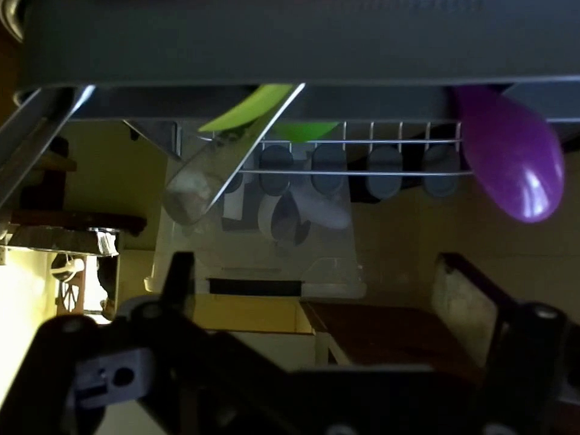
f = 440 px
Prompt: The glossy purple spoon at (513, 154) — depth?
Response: 17.1cm

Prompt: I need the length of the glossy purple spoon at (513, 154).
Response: 5.0cm

